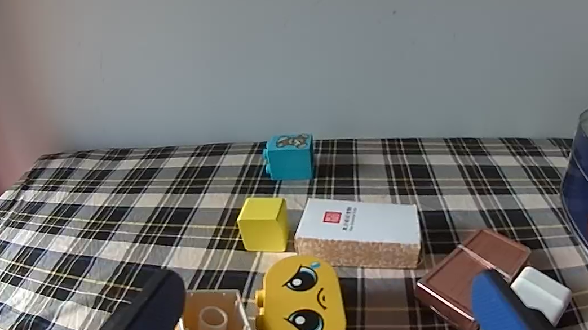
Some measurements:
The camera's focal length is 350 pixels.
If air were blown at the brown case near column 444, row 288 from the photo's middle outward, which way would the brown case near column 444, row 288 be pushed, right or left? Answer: right
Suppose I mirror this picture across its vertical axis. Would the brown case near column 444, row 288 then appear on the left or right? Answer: left
